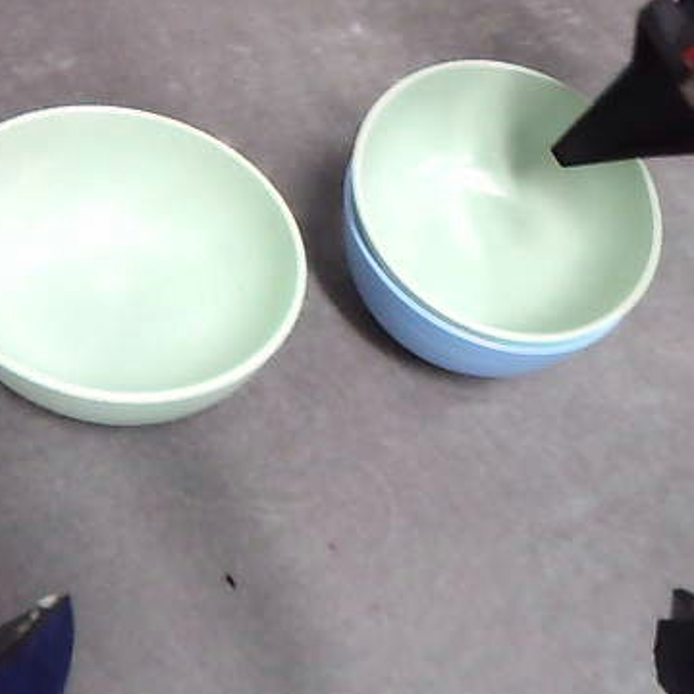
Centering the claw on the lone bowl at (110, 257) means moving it 112 mm left and 16 mm up.
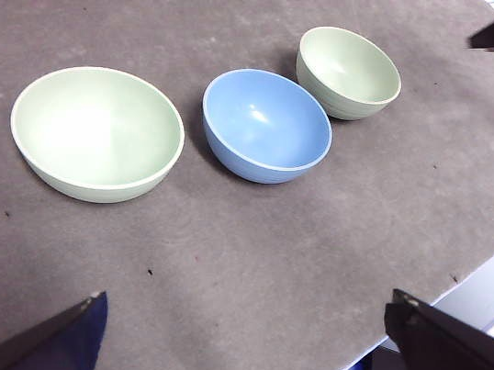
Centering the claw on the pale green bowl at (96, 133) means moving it 147 mm left and 9 mm up.
